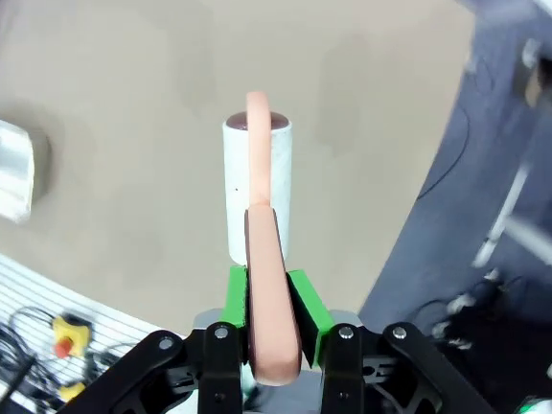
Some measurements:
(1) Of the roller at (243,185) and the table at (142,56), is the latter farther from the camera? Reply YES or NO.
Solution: YES
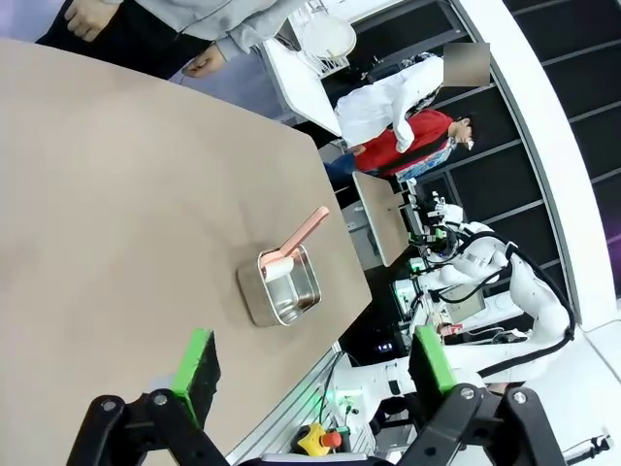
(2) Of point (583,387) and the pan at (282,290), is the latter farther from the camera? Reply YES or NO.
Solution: NO
